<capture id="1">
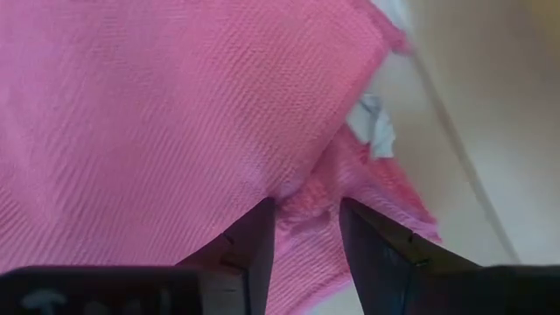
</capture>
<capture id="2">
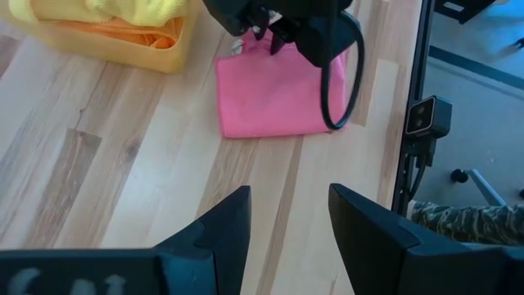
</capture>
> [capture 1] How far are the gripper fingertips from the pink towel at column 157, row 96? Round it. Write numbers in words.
seven centimetres
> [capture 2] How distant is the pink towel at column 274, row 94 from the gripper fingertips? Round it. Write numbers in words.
twenty-five centimetres
